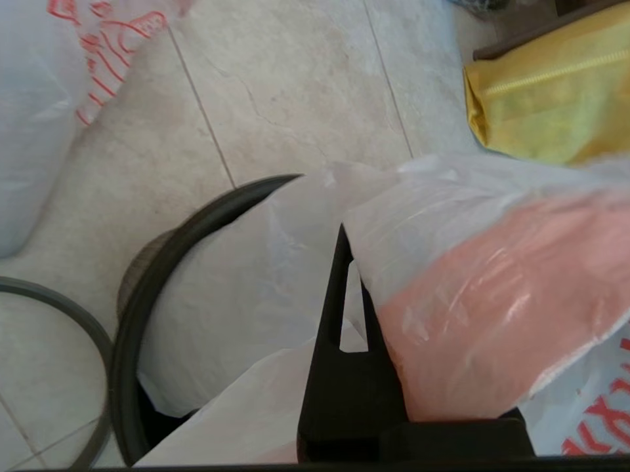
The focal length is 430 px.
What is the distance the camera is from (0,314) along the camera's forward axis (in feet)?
1.456

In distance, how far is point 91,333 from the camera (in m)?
0.477

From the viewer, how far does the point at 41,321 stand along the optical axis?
459 mm

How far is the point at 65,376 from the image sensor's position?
0.470 metres

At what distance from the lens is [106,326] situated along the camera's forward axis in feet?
1.601

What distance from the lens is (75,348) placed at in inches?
18.65

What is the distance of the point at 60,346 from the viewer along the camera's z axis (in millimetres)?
467

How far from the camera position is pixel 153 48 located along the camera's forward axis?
0.535m

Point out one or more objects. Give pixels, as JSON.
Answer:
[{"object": "bin", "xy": [136, 309]}]
